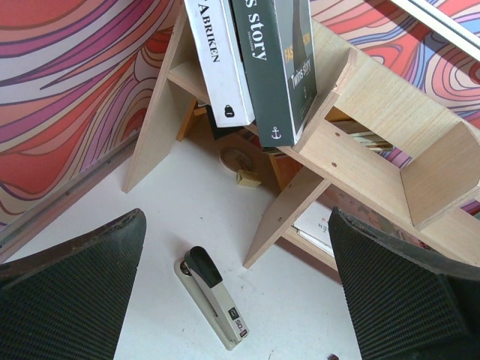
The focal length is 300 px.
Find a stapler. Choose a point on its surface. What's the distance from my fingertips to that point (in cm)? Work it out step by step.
Where the fingertips would meet: pixel (236, 215), depth ≈ 14.9 cm
Stapler: pixel (197, 271), depth ≈ 42.6 cm
Ahead = object depth - fingertip depth = 42.6 - 14.9 = 27.7 cm
Right of the fingertips ≈ -6.0 cm
Down from the fingertips ≈ 11.5 cm
Total distance = sqrt(ahead^2 + right^2 + down^2) = sqrt(27.7^2 + (-6.0)^2 + 11.5^2) = 30.6 cm
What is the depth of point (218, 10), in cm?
26.2
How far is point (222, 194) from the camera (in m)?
0.623
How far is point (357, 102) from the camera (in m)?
0.441
